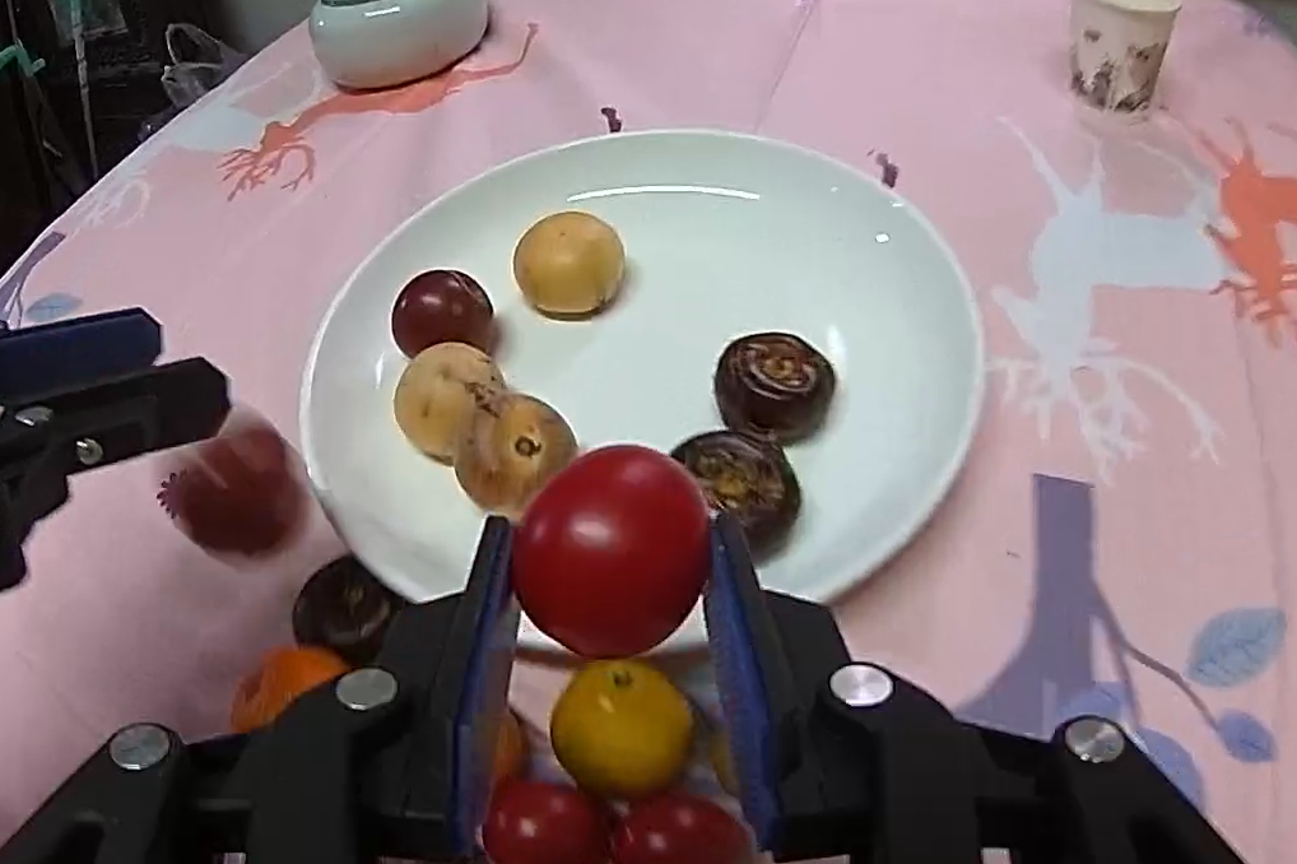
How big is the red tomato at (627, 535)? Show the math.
Actual span ≈ 3.1 cm
Endpoints: (548, 635), (682, 468)
Apparent span = √((682 − 548)² + (635 − 468)²) = 214 px
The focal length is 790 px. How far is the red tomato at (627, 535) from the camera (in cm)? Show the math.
Depth = focal length × actual span / apparent span = 790 × 3.1 / 214 = 11.4 cm
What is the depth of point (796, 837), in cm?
6.2
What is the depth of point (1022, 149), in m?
0.38
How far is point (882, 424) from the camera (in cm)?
26.7
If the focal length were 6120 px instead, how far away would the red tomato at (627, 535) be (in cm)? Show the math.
Depth = focal length × actual span / apparent span = 6120 × 3.1 / 214 = 88.7 cm
